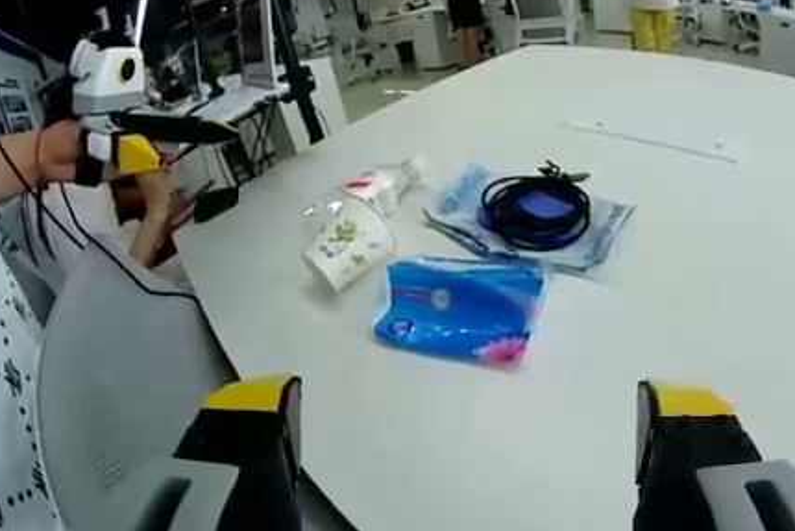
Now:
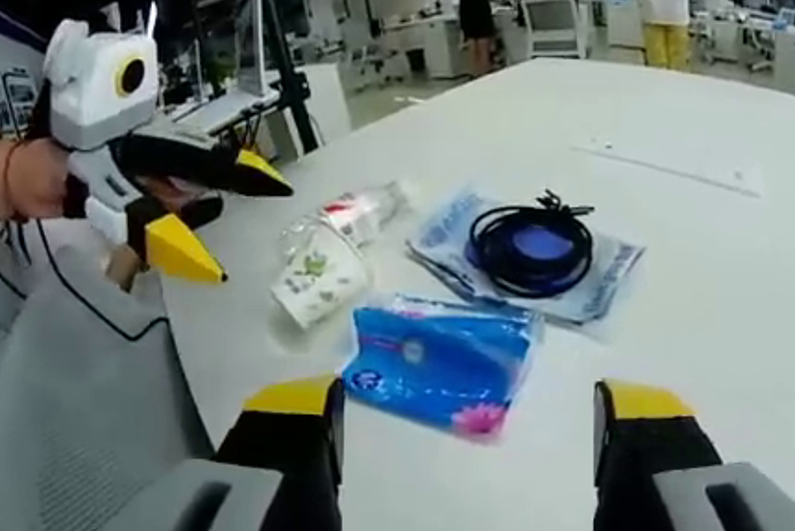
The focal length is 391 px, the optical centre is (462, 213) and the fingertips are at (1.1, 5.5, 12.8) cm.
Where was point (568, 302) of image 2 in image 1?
[571, 253]
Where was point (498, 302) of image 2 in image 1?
[510, 256]
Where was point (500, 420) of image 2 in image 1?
[521, 350]
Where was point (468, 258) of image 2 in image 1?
[480, 221]
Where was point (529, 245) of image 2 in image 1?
[534, 207]
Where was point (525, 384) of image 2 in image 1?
[540, 318]
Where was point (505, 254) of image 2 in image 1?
[514, 215]
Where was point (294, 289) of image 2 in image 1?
[329, 254]
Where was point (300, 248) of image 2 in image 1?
[330, 219]
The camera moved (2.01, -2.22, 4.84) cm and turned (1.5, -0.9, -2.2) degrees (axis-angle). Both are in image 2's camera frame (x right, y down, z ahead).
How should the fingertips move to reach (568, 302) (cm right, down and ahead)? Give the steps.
Same point in image 1: (571, 253)
Lens distortion: too large to triangulate
Depth: about 30.6 cm
Right of the camera: about 8.7 cm
Down from the camera: about 7.3 cm
From the fingertips = (right, down, depth) - fingertips = (8.7, 7.3, 30.6) - (1.1, 5.5, 12.8) = (7.6, 1.8, 17.8) cm
If I closed now, would that point be between the fingertips? no
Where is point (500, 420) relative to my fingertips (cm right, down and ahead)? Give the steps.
Same point in image 1: (521, 350)
Lens distortion: too large to triangulate
Depth: about 22.0 cm
Right of the camera: about 2.4 cm
Down from the camera: about 13.0 cm
From the fingertips = (right, down, depth) - fingertips = (2.4, 13.0, 22.0) - (1.1, 5.5, 12.8) = (1.3, 7.5, 9.2) cm
If I closed now, would that point be between the fingertips? no
